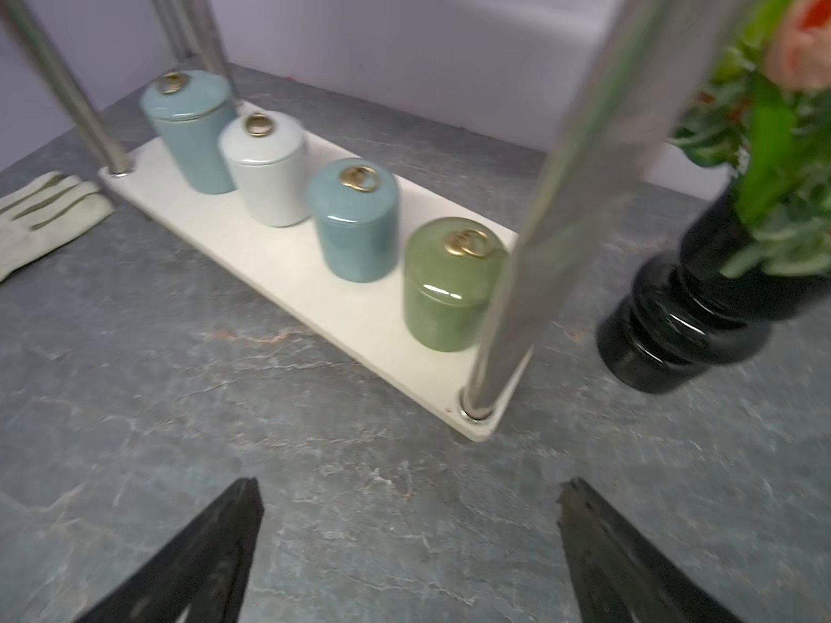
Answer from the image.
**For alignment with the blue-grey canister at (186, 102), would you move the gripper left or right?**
Looks like left.

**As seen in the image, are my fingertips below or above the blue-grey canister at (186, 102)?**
The fingertips appear below the blue-grey canister at (186, 102) in the image.

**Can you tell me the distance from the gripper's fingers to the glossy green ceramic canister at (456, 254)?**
roughly 17.1 cm

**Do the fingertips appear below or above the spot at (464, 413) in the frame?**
In the frame, the fingertips are below the spot at (464, 413).

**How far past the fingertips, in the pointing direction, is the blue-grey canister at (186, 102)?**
About 29.8 cm.

